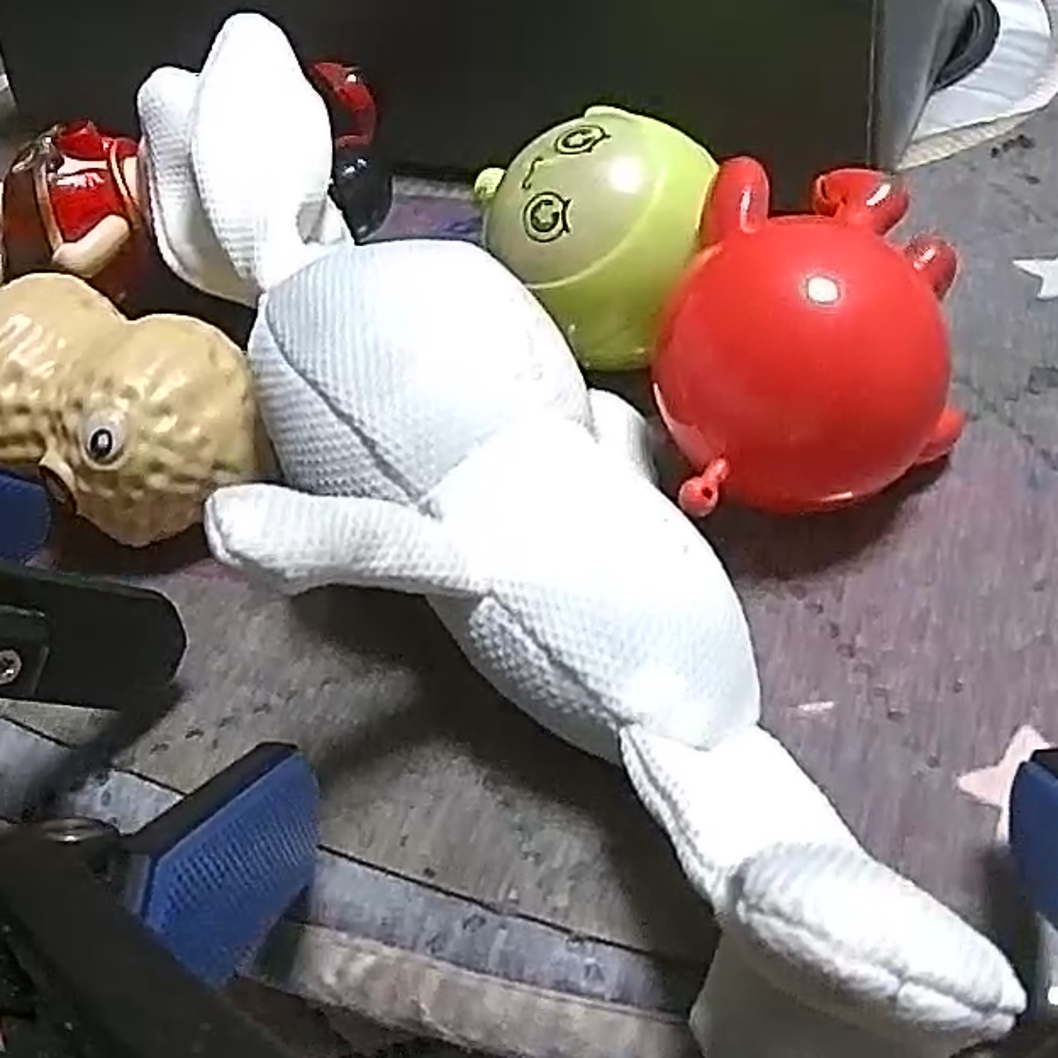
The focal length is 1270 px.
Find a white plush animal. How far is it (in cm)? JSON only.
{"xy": [450, 458], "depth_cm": 17.9}
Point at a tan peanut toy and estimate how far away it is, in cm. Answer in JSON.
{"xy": [138, 412], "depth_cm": 20.4}
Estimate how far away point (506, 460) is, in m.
0.179
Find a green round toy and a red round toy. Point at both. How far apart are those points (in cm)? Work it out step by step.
Green round toy: at (590, 214), depth: about 22.4 cm
Red round toy: at (797, 351), depth: about 19.6 cm
Difference across the image: about 4.4 cm
Depth difference = 22.4 - 19.6 = 2.8 cm
Total distance = sqrt(difference across the image^2 + depth difference^2) = sqrt(4.4^2 + 2.8^2) = 5.2 cm
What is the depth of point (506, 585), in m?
0.169
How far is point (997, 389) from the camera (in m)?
0.248
